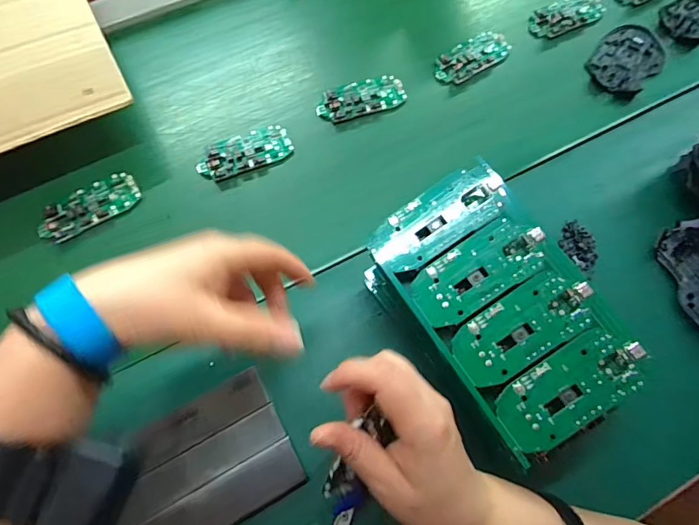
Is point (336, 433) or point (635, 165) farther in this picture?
point (635, 165)

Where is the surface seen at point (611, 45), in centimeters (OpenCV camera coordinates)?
(31.6, -26.2, 56.0)

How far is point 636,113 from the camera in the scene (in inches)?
20.16

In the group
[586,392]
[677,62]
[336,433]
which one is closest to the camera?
[336,433]

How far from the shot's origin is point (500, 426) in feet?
0.995

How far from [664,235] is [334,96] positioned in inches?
14.27

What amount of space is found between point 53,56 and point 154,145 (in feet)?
0.388

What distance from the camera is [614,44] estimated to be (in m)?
0.560

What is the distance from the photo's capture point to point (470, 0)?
0.598 m

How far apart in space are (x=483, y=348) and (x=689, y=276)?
255 millimetres

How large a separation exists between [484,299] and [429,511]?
0.140 metres

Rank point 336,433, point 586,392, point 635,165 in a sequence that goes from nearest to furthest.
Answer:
point 336,433, point 586,392, point 635,165

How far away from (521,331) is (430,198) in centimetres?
11.5

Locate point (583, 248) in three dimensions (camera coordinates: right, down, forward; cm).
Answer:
(22.4, -1.4, 44.3)

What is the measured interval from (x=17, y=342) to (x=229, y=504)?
0.693ft

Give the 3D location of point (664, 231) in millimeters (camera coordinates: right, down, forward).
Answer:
(302, -29, 445)

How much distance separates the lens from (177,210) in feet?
1.544

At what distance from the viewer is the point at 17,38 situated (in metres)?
0.450

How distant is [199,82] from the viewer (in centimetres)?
53.5

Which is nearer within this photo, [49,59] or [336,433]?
[336,433]

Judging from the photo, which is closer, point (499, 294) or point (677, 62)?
point (499, 294)

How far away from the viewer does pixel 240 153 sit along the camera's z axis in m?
0.491

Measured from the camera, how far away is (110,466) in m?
0.217
